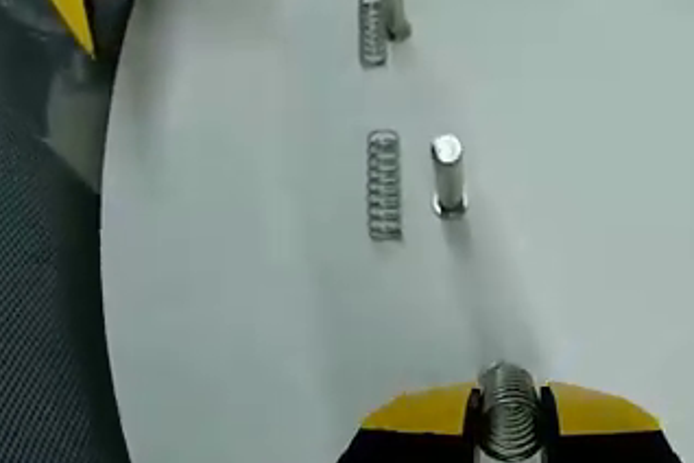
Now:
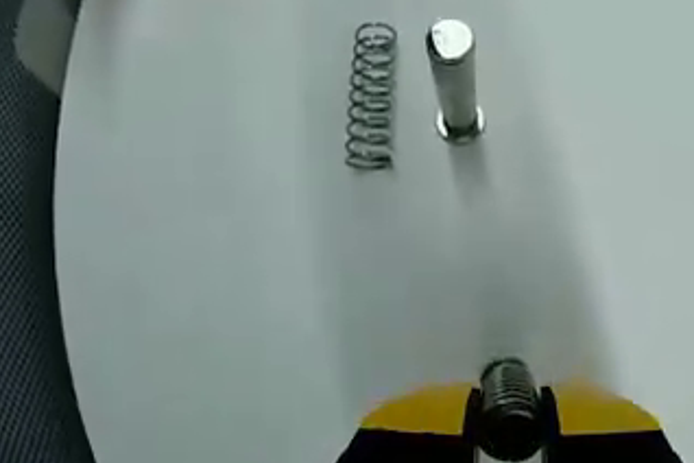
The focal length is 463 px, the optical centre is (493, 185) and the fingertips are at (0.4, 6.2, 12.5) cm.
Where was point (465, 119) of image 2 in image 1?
[455, 199]
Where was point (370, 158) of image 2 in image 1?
[387, 231]
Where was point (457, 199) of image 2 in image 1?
[451, 261]
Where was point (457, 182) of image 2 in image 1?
[450, 248]
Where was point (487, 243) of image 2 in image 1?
[475, 292]
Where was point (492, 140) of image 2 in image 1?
[475, 216]
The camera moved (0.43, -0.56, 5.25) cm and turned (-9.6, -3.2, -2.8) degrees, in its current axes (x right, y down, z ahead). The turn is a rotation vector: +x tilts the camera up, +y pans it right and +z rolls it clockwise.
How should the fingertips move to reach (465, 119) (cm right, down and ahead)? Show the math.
In image 1: (455, 199)
Lens distortion: small
Without the rotation = (455, 199) rotated by (9.6, 3.2, 2.8) degrees = (482, 120)
Disparity in x = 482 - 465 = 17 px
Pixels from centre = 482 - 493 = -11 px
Depth = (focal length × move right - pixels from centre × move ahead) / disparity = (463 × 0.43 - (-11) × 5.25) / 17 = (199.09 - (-57.75)) / 17 = 256.84 / 17 = 15.1 cm
Right of the camera = (x - centre x) × depth / focal length = (465 - 493) × 15.1 / 463 = -0.9 cm
Down from the camera = (y - centre y) × depth / focal length = (119 - 185) × 15.1 / 463 = -2.2 cm
From the fingertips = (right, down, depth) - fingertips = (-0.9, -2.2, 15.1) - (0.4, 6.2, 12.5) = (-1.3, -8.4, 2.6) cm
Would closing now pinch that exact spot? no
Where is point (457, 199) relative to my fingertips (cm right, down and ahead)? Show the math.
In image 1: (451, 261)
Lens distortion: small
Without the rotation = (451, 261) rotated by (9.6, 3.2, 2.8) degrees = (476, 181)
Disparity in x = 476 - 457 = 19 px
Pixels from centre = 476 - 493 = -17 px
Depth = (focal length × move right - pixels from centre × move ahead) / disparity = (463 × 0.43 - (-17) × 5.25) / 19 = (199.09 - (-89.25)) / 19 = 288.34 / 19 = 15.2 cm
Right of the camera = (x - centre x) × depth / focal length = (457 - 493) × 15.2 / 463 = -1.2 cm
Down from the camera = (y - centre y) × depth / focal length = (199 - 185) × 15.2 / 463 = 0.5 cm
From the fingertips = (right, down, depth) - fingertips = (-1.2, 0.5, 15.2) - (0.4, 6.2, 12.5) = (-1.6, -5.7, 2.7) cm
Would closing now pinch that exact spot? no
